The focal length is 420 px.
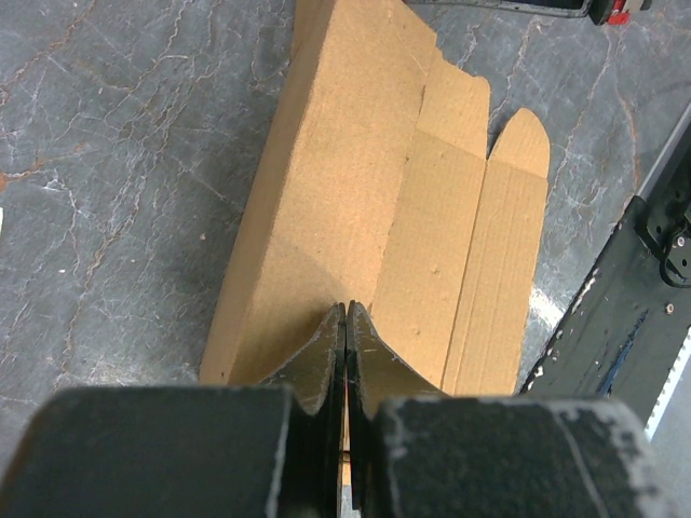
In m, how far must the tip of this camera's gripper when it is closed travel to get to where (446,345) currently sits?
0.132

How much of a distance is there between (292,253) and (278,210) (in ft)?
0.047

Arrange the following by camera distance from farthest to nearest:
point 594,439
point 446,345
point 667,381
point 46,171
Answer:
point 667,381, point 446,345, point 46,171, point 594,439

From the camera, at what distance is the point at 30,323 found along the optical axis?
0.185 metres

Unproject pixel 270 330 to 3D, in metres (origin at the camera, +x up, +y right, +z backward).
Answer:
(-0.023, -0.026, -0.137)

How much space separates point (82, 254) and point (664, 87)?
455 mm

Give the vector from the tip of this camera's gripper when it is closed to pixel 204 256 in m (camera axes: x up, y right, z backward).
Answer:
(0.021, -0.072, -0.065)

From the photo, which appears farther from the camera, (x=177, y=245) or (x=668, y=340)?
(x=668, y=340)

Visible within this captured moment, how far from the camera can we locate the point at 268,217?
5.64 inches

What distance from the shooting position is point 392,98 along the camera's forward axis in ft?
0.543

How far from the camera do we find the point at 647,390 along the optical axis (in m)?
0.330

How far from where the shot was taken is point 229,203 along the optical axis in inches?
8.66

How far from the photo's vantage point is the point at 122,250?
20.0 cm

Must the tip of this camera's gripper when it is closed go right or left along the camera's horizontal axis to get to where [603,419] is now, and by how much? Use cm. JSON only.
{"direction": "right", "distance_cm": 2.2}

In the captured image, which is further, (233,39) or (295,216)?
(233,39)

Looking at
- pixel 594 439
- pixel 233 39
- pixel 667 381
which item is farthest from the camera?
pixel 667 381

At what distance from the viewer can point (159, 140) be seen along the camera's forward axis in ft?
0.685

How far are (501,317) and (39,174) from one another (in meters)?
0.266

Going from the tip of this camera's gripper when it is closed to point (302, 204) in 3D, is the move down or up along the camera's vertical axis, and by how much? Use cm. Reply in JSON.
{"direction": "up", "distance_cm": 3.8}

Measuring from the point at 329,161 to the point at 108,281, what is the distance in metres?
0.125

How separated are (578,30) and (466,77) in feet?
0.430

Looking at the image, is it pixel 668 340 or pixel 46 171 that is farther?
pixel 668 340

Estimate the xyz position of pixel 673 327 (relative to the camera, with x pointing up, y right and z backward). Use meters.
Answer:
(-0.056, 0.263, -0.344)

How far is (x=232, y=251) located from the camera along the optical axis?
216 millimetres

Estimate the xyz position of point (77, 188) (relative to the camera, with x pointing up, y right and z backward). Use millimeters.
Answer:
(33, -127, -194)

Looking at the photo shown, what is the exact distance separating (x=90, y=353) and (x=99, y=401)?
0.191 m

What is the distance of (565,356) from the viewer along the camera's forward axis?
302 mm
